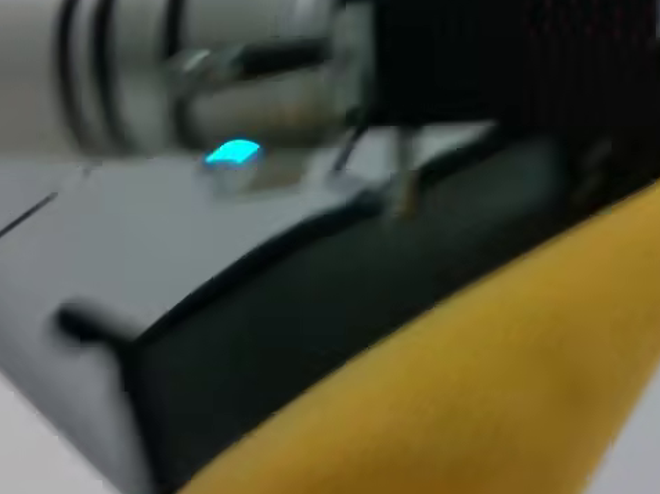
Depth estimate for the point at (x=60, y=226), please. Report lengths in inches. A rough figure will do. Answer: 26in
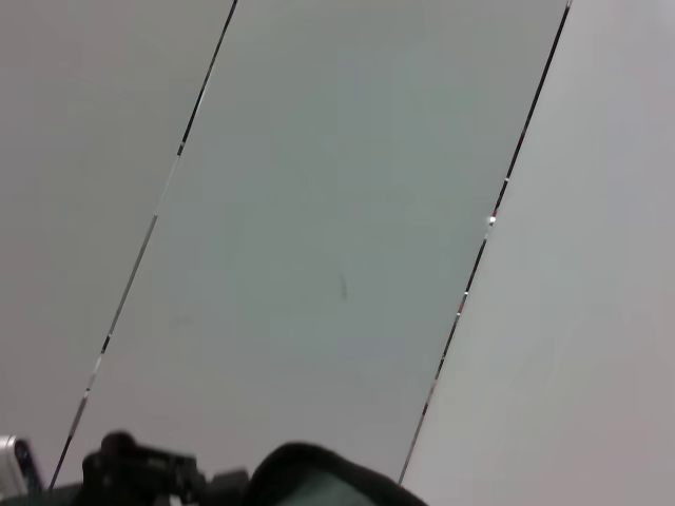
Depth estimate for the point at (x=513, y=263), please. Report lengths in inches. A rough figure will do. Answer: 31in
